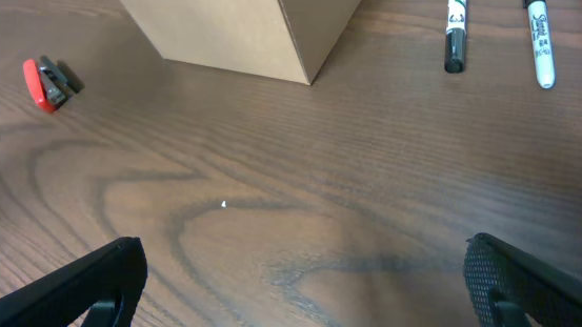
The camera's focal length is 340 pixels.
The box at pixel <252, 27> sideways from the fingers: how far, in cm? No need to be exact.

4 centimeters left

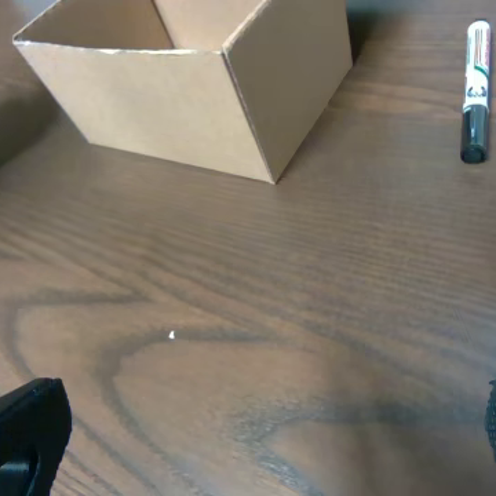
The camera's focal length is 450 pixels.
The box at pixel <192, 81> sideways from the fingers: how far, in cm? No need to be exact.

5 centimeters left

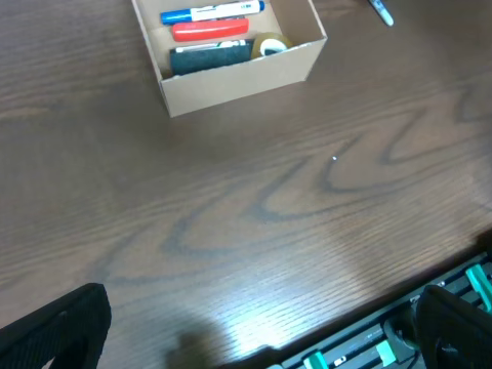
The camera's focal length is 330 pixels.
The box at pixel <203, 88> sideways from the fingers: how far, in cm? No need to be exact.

6 centimeters left

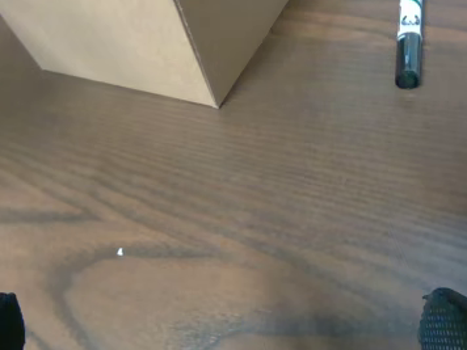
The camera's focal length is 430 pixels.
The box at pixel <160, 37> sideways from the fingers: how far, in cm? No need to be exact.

4 centimeters left

